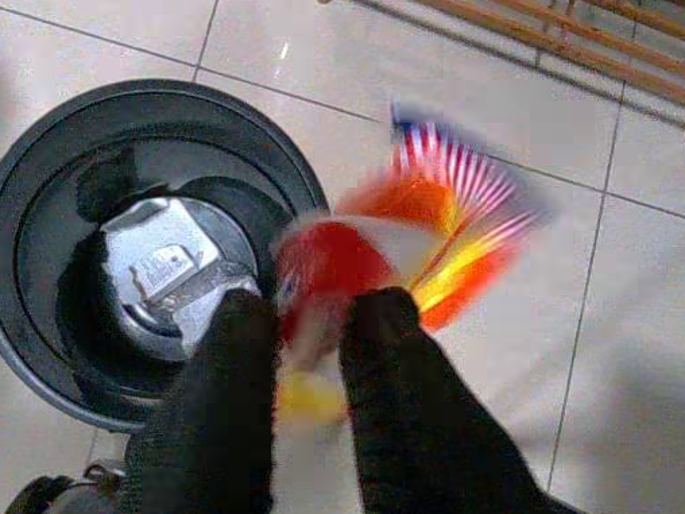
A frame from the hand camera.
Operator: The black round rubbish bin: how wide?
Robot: 24.0 centimetres
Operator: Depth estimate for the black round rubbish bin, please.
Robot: 59.2 centimetres
